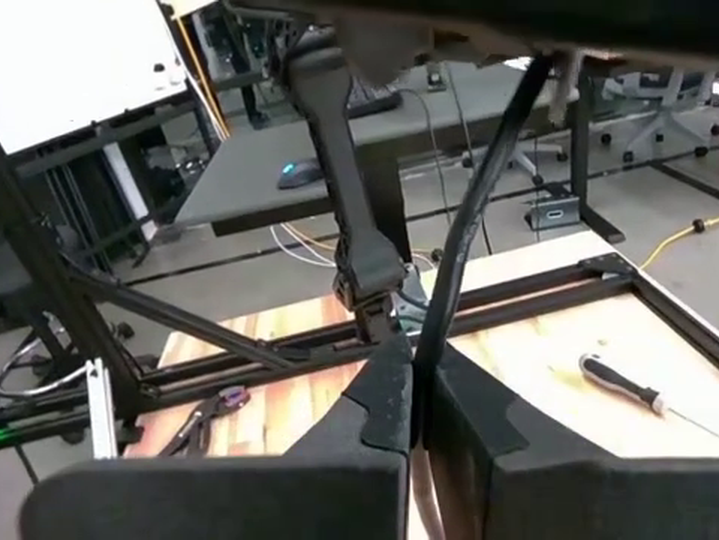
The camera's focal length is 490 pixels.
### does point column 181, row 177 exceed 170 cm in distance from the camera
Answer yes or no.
Yes.

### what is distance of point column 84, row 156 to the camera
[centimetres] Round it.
265 cm.

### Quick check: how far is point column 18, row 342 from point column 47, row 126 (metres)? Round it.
1.08 m.

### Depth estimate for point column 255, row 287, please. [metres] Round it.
2.49 m.

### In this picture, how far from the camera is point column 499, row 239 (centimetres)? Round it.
240 cm.

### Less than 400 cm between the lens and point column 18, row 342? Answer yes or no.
Yes.

